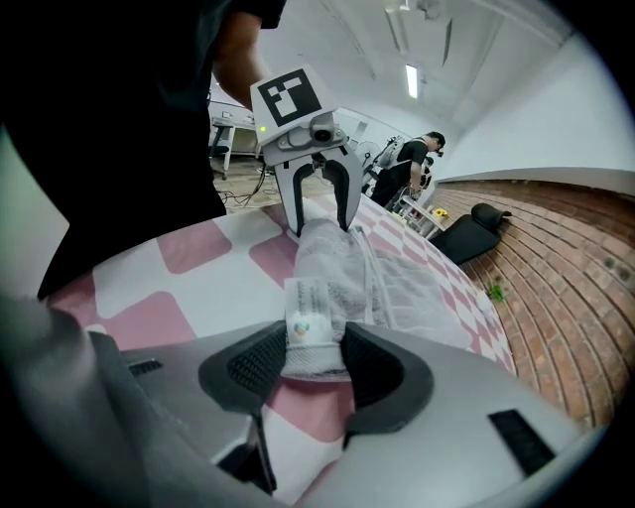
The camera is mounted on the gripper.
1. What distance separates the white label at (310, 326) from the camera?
I'd say 10.4 cm.
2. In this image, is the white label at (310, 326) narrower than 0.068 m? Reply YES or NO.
YES
